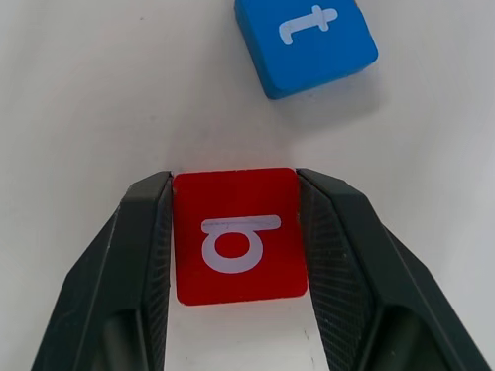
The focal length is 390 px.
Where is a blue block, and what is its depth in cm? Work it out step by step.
Position in the image: (299, 16)
Endpoints: (247, 48), (357, 6)
Span in pixels = √((357 - 247)² + (48 - 6)²) = 118 px
Physical span ≈ 3.1 cm
Depth = focal length · physical span / span in pixels = 390 · 3.1 / 118 = 10.2 cm
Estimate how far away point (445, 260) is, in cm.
11.0
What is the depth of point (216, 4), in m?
0.116
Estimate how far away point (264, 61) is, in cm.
10.2
